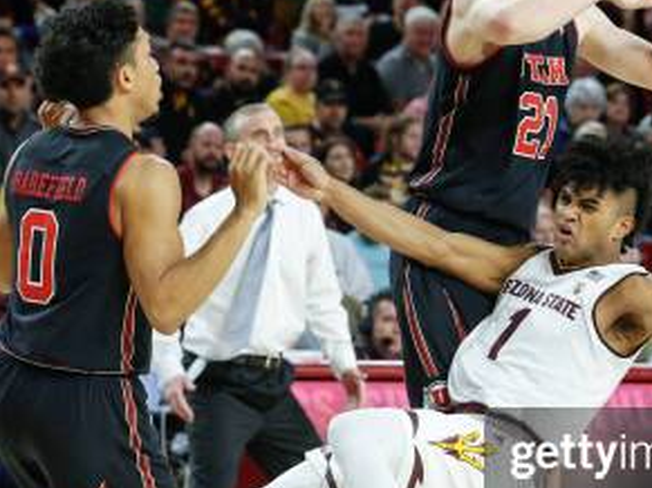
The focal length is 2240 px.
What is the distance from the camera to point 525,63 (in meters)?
6.54

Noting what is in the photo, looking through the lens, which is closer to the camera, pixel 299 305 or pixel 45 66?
pixel 45 66

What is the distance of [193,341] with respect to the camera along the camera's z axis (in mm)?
9532

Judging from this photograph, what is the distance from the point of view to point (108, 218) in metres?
5.91

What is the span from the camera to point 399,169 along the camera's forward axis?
14395 millimetres

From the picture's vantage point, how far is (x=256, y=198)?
5761 millimetres

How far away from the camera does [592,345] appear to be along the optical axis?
6.46 metres

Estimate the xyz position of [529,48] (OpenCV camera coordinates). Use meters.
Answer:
(0.59, -0.57, 6.54)

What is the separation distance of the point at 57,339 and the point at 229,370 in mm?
3559

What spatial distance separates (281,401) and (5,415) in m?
3.74

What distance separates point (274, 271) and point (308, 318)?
378mm

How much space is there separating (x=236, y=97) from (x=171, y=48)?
2.00 feet

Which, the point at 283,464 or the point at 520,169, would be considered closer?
the point at 520,169

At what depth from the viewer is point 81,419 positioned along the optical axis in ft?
19.2

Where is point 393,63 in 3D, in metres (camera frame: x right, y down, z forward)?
(0.49, -1.32, 16.41)

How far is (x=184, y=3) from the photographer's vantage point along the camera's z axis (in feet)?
51.9

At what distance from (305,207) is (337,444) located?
12.8 ft

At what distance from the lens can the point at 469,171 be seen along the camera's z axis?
21.5ft

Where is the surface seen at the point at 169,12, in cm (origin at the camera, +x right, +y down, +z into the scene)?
(-115, -171, 1656)

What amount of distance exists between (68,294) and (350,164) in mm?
7654

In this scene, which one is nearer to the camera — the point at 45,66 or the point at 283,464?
the point at 45,66
